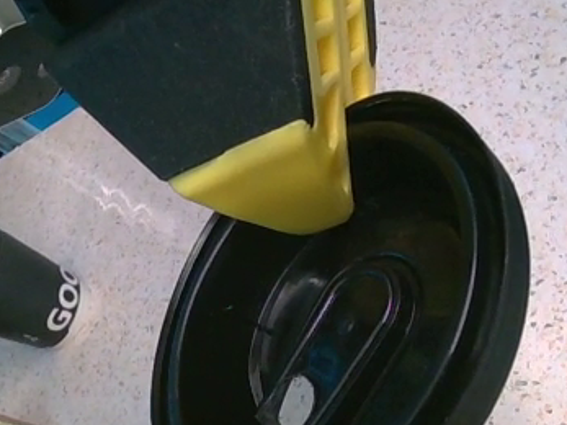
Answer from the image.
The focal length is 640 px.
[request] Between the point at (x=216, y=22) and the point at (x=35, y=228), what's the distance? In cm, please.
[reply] About 58.9 centimetres
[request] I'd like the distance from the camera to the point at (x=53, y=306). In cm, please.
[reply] About 48.9 centimetres
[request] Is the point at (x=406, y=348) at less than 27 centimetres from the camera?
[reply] Yes
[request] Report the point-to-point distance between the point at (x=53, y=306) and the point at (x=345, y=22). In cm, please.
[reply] About 41.9 centimetres
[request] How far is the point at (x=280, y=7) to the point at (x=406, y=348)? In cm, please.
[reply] About 6.6 centimetres
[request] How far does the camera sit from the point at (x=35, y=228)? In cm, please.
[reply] About 64.8 centimetres
